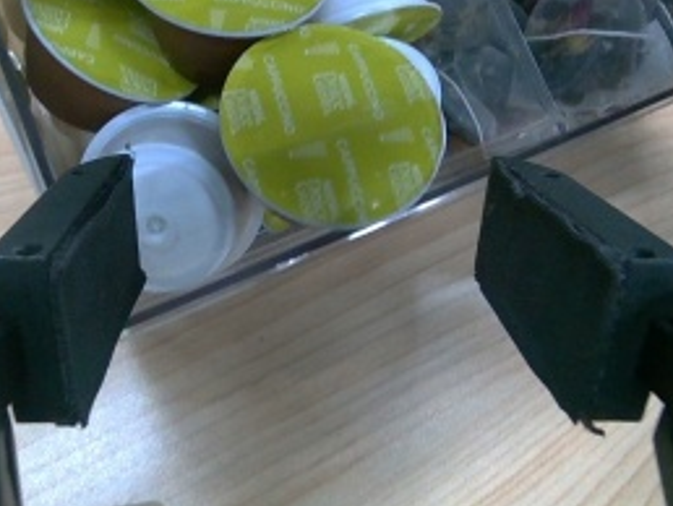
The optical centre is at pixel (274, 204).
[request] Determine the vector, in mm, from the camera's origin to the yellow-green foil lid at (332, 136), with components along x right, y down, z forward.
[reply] (13, -15, 131)
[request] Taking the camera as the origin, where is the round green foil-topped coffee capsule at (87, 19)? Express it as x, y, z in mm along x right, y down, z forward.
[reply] (-49, -49, 149)
